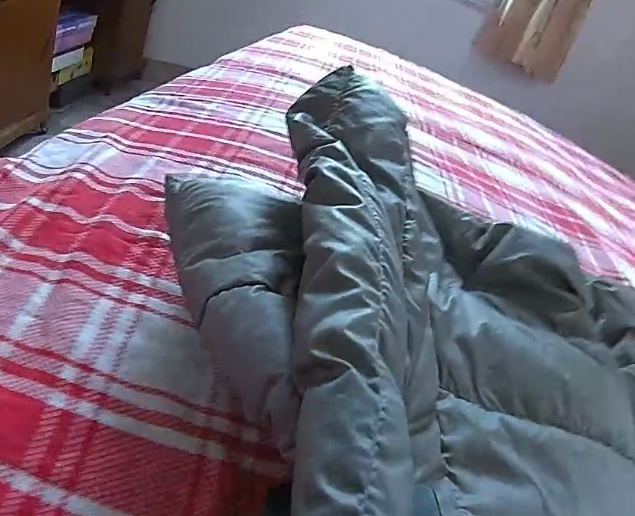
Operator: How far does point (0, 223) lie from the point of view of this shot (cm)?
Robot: Roughly 25.0 cm from the viewpoint.
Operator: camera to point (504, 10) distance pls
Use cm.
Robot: 175.0 cm from the camera.
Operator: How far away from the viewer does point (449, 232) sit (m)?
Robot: That's 0.265 m.
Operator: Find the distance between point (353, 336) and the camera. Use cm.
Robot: The camera is 11.1 cm from point (353, 336).
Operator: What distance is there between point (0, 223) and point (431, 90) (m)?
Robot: 0.969 m or so.
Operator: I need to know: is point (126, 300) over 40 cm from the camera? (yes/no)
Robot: No.
